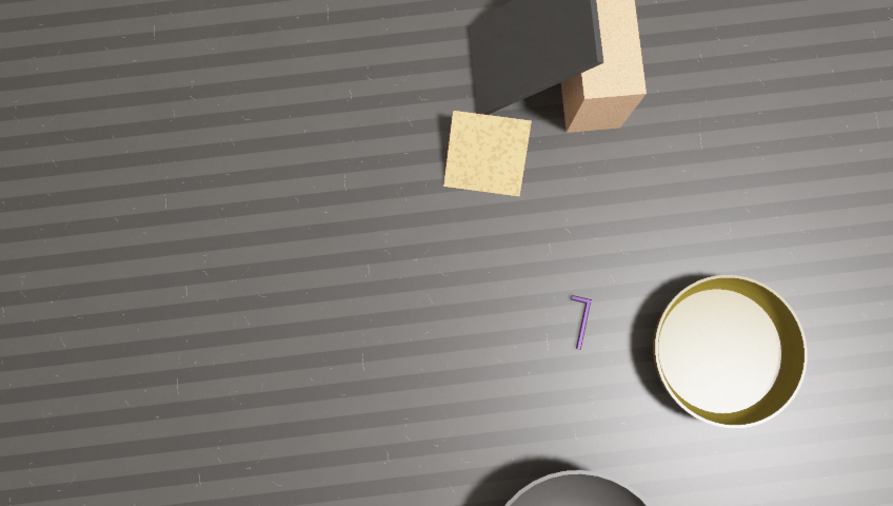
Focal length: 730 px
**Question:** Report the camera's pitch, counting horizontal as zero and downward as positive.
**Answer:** 82 degrees.

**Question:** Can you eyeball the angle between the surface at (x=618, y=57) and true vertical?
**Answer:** 90 degrees.

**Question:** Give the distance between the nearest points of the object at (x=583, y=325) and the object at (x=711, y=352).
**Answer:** 0.059 m.

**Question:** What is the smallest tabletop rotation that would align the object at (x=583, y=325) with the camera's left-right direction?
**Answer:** 77 degrees.

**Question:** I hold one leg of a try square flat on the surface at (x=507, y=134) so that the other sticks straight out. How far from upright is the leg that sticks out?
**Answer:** 26 degrees.

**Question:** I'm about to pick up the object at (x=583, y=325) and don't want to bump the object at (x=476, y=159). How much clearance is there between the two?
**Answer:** 0.103 m.

